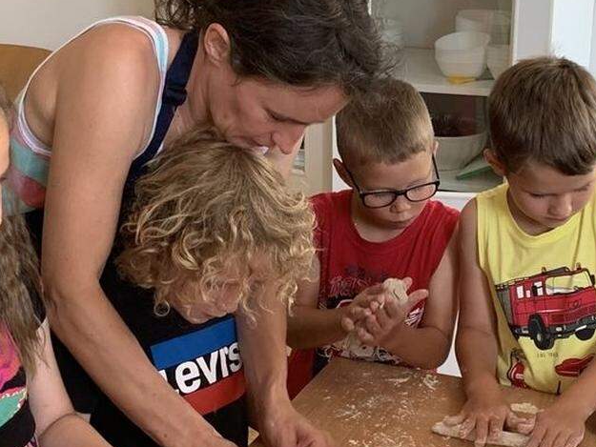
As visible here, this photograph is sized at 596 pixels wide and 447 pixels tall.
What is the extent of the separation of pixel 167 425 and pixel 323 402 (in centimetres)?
28

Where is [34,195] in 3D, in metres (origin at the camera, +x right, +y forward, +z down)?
(-0.39, 1.45, -0.04)

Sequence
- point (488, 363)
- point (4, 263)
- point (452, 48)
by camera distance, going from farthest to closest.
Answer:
point (452, 48), point (488, 363), point (4, 263)

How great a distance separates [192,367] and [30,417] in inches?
10.8

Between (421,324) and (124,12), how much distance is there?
222cm

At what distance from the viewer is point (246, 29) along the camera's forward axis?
4.26ft

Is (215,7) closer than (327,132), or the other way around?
(215,7)

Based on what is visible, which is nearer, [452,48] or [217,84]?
[217,84]

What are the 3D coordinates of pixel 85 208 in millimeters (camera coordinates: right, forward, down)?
(-277, 1262, -20)

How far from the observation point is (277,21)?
1.27 meters

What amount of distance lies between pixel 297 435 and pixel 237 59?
0.53 meters

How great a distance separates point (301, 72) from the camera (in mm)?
1279

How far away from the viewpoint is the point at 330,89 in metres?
1.31

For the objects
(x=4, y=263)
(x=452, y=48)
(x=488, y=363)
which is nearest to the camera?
(x=4, y=263)

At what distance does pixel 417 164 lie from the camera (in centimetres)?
167

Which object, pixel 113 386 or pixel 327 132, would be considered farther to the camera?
pixel 327 132

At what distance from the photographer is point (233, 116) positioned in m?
1.36

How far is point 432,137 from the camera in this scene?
175 centimetres

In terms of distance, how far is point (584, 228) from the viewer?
5.26ft

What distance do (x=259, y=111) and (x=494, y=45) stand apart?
5.47ft

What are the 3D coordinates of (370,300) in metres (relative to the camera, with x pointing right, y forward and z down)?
(0.11, 1.46, 0.12)

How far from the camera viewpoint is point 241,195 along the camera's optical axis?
1.29 meters

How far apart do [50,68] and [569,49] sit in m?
2.01
